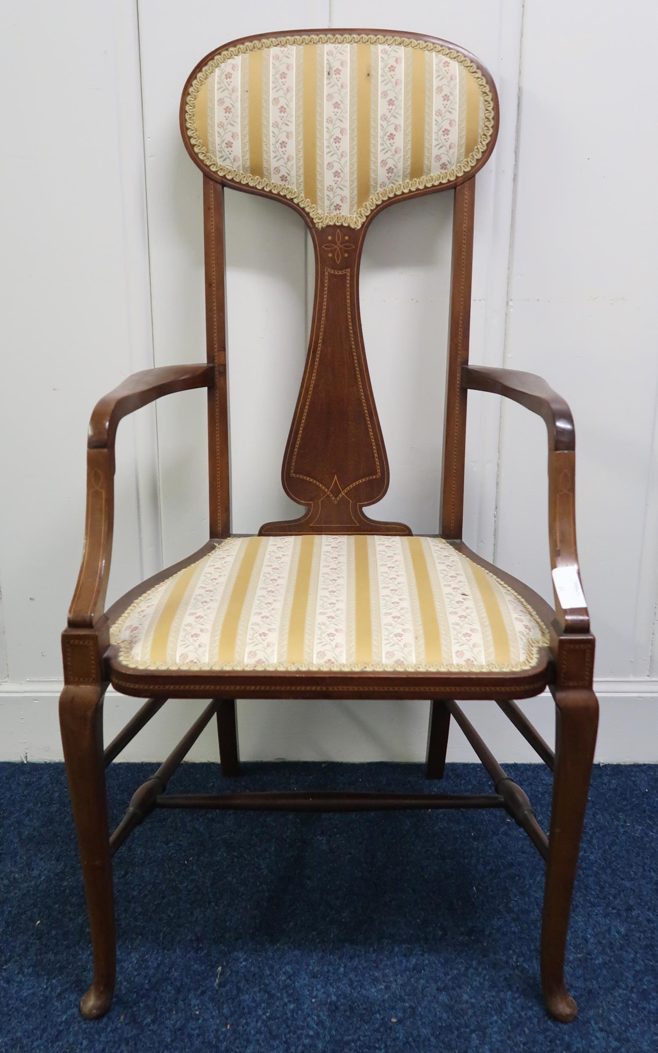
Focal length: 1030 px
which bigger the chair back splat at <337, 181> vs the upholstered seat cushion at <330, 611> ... the chair back splat
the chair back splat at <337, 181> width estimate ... 336 mm
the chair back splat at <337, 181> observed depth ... 1307 mm
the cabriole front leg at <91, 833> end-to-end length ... 342 mm
